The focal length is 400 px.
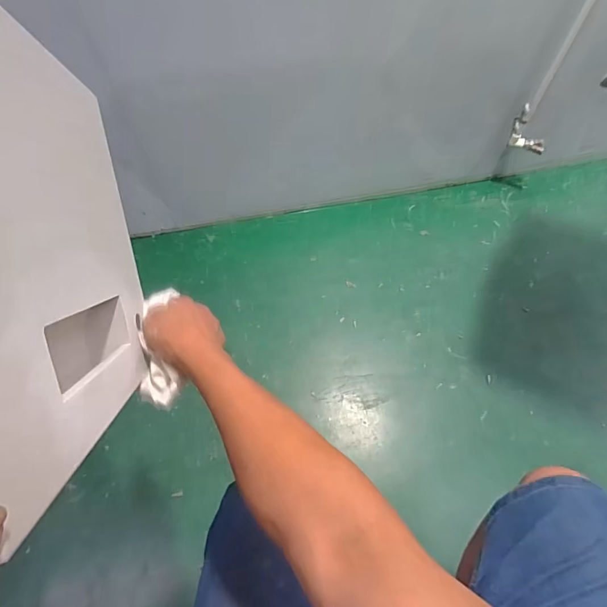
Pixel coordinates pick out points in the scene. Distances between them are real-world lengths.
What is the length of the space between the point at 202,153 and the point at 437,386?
3.302 feet

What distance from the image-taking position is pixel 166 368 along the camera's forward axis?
1.378ft

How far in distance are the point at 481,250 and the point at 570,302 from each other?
30.0 centimetres

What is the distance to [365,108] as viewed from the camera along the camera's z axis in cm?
129.5

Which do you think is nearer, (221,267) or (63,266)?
(63,266)

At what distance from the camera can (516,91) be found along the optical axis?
3.732ft

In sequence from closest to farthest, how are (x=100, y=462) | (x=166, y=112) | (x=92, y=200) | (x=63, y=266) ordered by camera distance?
1. (x=63, y=266)
2. (x=92, y=200)
3. (x=100, y=462)
4. (x=166, y=112)

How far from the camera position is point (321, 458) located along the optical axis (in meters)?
0.284

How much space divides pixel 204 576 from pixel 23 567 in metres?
0.753

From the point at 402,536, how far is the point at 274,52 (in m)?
1.310

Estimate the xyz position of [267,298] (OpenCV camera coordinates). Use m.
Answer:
(-0.111, -0.017, 1.233)

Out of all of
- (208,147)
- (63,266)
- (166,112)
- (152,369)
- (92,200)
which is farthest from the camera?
(208,147)

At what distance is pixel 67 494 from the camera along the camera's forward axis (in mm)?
957

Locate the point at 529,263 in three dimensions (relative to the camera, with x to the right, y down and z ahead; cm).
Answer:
(74.2, -13.0, 130.1)

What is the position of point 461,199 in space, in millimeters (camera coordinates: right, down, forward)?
(566, -373, 1418)

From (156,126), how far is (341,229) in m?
0.657

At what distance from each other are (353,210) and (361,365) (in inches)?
23.33

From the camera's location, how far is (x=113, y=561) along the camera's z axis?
0.899m

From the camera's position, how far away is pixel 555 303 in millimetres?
1209

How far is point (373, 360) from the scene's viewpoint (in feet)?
3.691

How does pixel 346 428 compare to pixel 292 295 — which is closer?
pixel 346 428

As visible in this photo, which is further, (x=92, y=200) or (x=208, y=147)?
(x=208, y=147)

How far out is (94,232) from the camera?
1.168ft
